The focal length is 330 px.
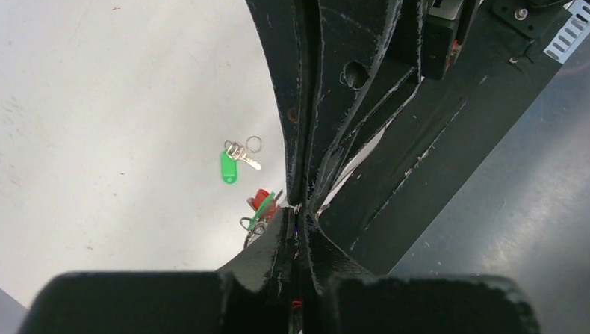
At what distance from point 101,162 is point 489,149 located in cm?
55.1

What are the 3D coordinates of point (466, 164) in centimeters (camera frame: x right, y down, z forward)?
(22.7, -0.3, 42.3)

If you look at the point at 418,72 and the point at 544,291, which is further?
the point at 544,291

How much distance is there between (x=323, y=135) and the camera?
11.1cm

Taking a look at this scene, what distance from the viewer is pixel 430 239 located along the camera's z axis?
1.438ft

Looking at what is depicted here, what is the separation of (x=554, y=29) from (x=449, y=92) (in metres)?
0.141

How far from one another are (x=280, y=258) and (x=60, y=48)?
558 mm

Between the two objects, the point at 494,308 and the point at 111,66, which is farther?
the point at 111,66

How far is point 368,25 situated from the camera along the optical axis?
77 mm

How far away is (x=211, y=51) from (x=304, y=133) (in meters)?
0.388

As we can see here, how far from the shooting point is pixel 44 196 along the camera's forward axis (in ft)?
1.667

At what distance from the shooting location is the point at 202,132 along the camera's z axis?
0.465m

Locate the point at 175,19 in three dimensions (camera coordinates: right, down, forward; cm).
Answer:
(-16.6, -20.5, 45.4)

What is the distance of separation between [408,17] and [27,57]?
23.50 inches

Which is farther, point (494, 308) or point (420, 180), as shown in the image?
point (420, 180)

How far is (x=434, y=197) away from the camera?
0.432m

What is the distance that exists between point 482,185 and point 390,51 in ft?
1.239

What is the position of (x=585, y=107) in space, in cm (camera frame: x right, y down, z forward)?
(36.8, -7.6, 40.0)

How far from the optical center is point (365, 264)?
0.451m

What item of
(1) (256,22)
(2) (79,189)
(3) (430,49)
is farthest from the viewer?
(2) (79,189)

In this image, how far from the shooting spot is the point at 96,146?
48.8cm

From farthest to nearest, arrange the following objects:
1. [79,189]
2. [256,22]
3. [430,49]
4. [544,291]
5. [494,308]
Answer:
[79,189] > [544,291] > [430,49] > [256,22] > [494,308]

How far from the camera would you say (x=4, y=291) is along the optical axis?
536 millimetres
